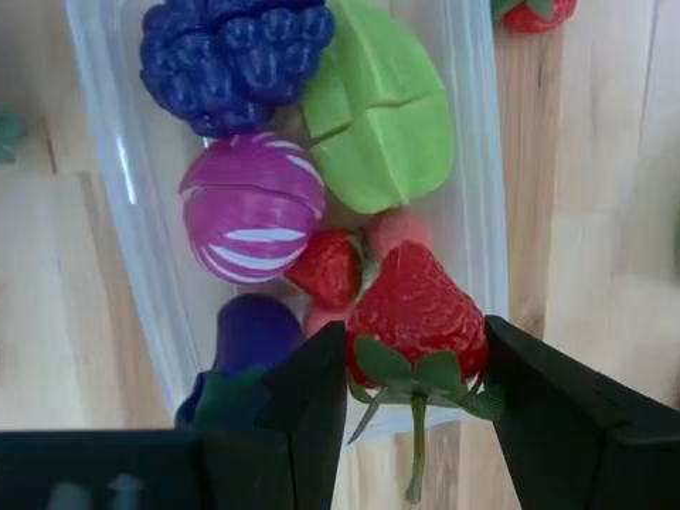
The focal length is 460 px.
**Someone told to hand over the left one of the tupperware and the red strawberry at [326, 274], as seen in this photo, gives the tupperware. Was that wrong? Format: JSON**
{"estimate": "yes"}

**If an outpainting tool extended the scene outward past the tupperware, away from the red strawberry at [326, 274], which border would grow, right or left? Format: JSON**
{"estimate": "right"}

